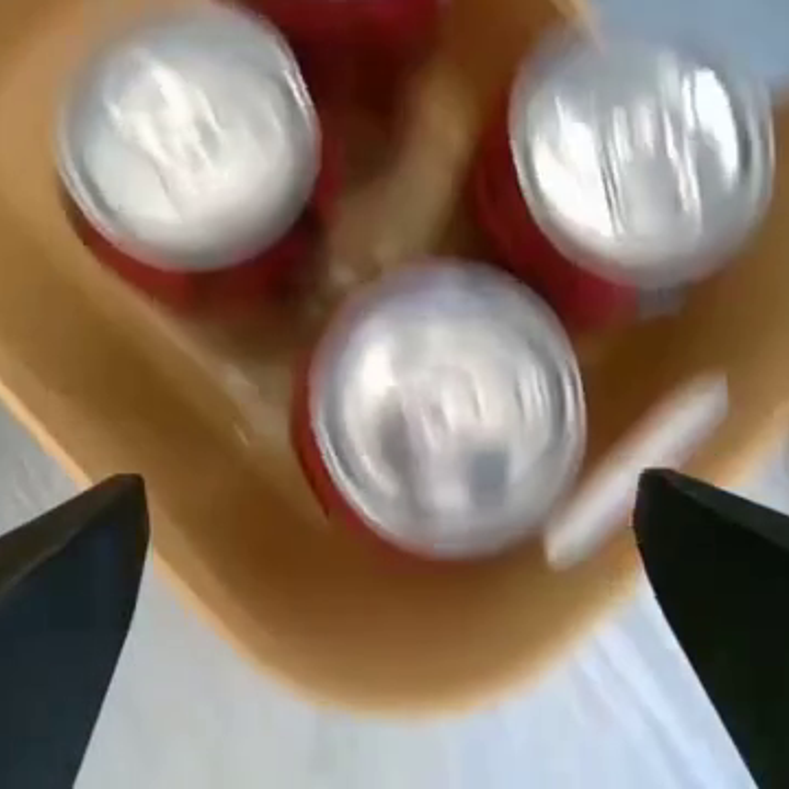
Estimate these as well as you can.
Estimate depth: the can tops at (439,406).
152 millimetres
Quick one: lateral offset from the jaws to the can tops at (439,406)?
13 millimetres right
